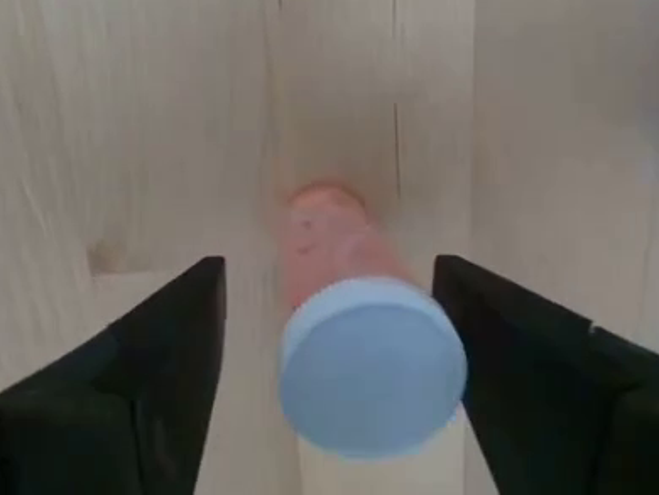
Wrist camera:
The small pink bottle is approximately 2 centimeters in width.
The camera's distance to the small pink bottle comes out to 8 centimeters.
